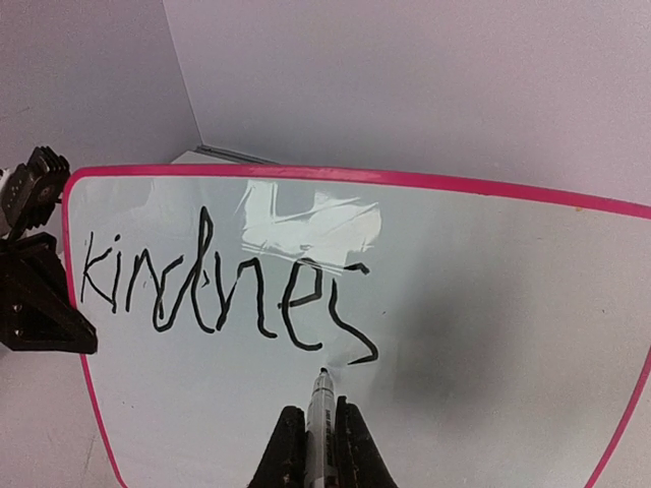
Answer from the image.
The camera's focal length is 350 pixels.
> What depth does the camera see the point at (431, 199) at in cm? Tell me briefly.
Roughly 13.3cm.
> How far would I have to move to get from the point at (142, 471) to the point at (55, 149) in a straight line in cm? Tell me briefly.
Straight line: 53.7cm.
> Give an estimate of the distance between the point at (263, 358) and the point at (51, 62). Use cm. Answer in a sentence.
That's roughly 59.9cm.
> So how far away from us is the point at (51, 62) in this picture in cm? Tell me briefly.
Approximately 40.8cm.
> Depth-wise, the point at (111, 217) or the point at (550, 354): which comes first? Answer in a sentence.
It's the point at (550, 354).
> Looking at this photo, what's the depth of the point at (263, 358) in cm? Tell me briefly.
Roughly 16.4cm from the viewpoint.
> What's the distance from my viewpoint to the point at (55, 149) in cm? Answer in a sentence.
Its depth is about 47.7cm.
